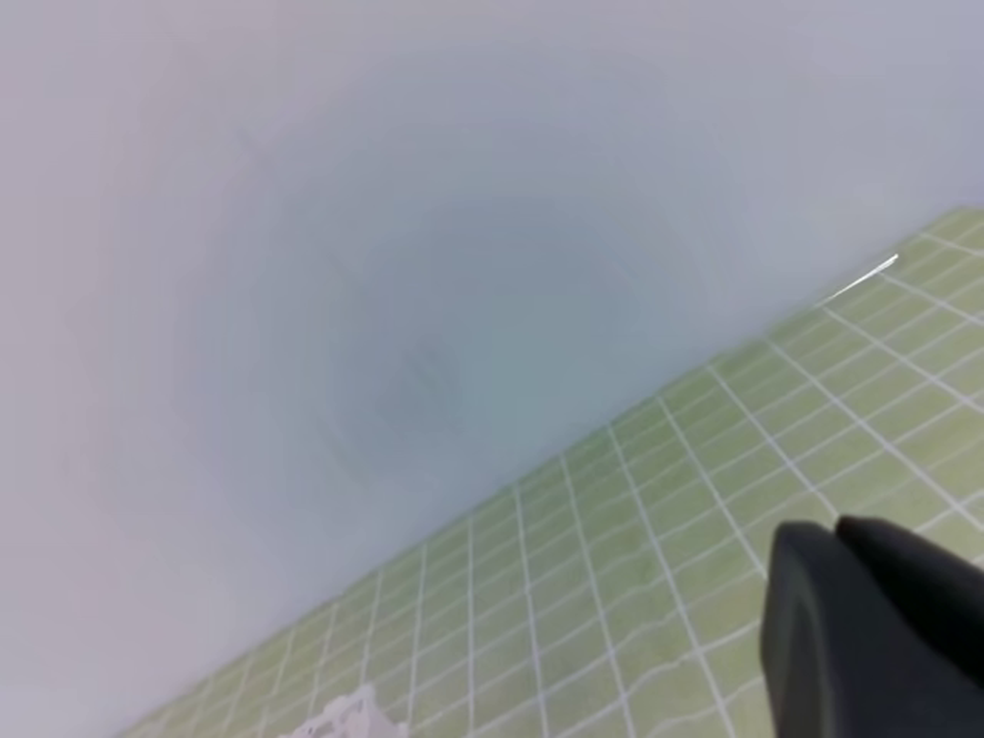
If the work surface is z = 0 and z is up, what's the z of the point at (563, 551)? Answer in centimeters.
Its height is 0.0 centimeters.
